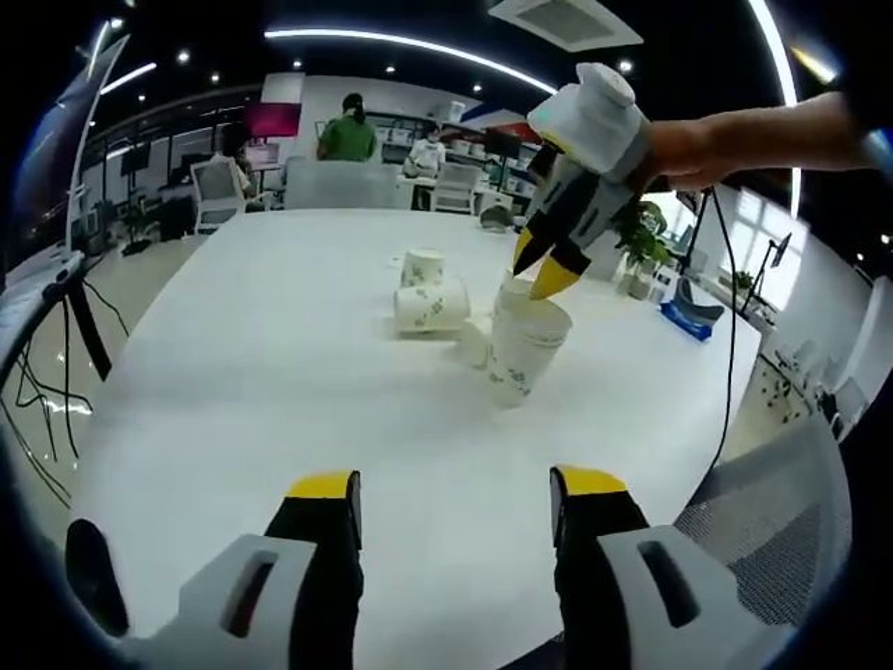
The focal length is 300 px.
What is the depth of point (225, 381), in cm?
23.5
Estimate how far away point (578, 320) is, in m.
0.512
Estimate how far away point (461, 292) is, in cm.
36.3
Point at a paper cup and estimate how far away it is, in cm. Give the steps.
Position in the image: (433, 307)
Edge pixels: (396, 307), (468, 303)
Span in pixels = √((468 − 396)² + (307 − 303)²) = 72 px
Actual span ≈ 8.8 cm
Depth = focal length × actual span / span in pixels = 300 × 8.8 / 72 = 36.7 cm
